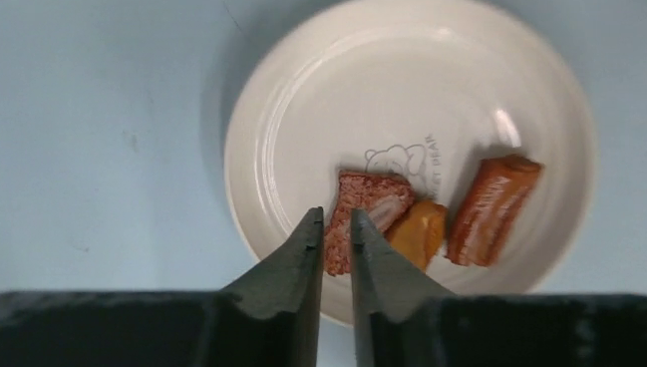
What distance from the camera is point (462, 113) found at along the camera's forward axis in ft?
0.81

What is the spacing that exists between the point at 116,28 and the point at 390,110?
172mm

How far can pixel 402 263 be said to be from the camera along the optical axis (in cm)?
9.6

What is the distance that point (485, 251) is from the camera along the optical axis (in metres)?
0.25

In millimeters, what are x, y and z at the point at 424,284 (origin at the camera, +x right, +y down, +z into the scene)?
(20, 19, 83)

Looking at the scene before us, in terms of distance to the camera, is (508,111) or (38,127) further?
(38,127)

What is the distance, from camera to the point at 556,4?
221 mm

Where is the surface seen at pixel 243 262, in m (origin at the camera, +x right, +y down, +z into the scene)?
(-0.055, 0.055, 0.302)

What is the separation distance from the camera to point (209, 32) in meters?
0.25

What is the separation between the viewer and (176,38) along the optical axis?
0.835 feet

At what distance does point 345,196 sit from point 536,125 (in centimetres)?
12.0

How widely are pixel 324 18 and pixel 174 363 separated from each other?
0.691 feet

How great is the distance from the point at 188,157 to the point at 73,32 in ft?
0.33

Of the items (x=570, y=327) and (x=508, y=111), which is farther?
(x=508, y=111)

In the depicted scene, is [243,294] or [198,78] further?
[198,78]

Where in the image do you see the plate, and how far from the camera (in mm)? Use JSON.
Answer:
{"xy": [415, 75], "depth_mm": 243}

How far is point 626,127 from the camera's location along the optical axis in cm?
23.7

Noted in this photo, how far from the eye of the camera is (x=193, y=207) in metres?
0.29
